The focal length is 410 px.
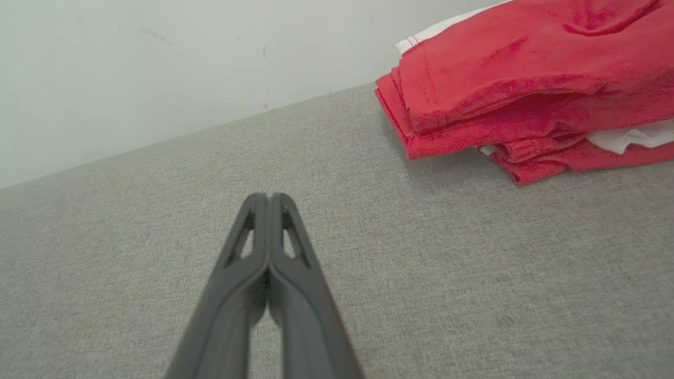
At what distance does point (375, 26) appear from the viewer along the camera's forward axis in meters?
0.589

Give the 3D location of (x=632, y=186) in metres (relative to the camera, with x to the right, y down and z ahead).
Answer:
(0.147, -0.003, 0.226)

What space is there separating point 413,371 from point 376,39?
521 millimetres

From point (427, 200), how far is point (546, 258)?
6.4 cm

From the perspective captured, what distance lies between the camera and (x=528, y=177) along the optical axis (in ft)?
0.769

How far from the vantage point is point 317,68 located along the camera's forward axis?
2.035 ft

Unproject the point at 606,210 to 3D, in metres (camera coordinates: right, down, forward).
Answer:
(0.128, 0.009, 0.216)

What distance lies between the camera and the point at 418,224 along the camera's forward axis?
230 millimetres

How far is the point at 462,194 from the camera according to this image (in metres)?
0.242

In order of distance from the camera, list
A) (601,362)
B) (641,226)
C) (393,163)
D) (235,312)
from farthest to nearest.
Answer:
(393,163) > (641,226) > (601,362) > (235,312)

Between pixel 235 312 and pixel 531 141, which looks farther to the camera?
pixel 531 141

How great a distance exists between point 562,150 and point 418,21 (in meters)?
0.422

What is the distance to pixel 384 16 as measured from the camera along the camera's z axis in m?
0.583

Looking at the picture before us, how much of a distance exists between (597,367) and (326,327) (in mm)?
139

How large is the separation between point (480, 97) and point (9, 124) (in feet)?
2.459

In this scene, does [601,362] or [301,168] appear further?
[301,168]

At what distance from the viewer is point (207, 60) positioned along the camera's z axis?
23.20 inches

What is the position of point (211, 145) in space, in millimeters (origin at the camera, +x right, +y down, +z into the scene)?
(-118, -40, 368)

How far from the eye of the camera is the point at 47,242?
0.293 metres

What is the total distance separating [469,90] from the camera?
0.222 meters

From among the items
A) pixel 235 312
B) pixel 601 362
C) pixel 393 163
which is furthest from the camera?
pixel 393 163

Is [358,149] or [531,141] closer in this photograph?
[531,141]

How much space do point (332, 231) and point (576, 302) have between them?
0.115 metres
